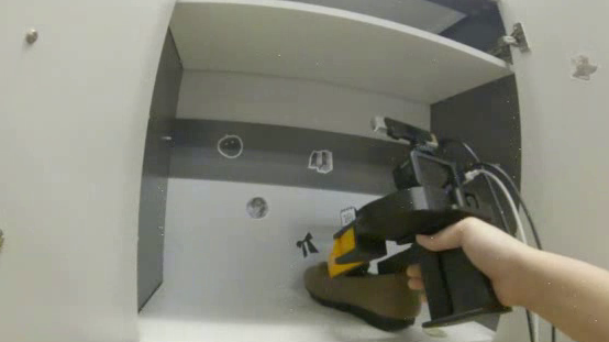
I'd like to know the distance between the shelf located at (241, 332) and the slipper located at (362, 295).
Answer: 16.7cm
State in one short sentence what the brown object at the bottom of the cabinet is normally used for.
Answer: It is worn on a foot to cover and protect it.
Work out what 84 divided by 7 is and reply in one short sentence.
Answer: 84 divided by 7 is 12.
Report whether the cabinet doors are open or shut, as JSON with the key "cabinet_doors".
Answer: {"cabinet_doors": "open"}
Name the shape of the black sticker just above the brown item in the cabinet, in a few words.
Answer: A ribbon bow
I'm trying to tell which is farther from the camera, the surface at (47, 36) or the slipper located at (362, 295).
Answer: the slipper located at (362, 295)
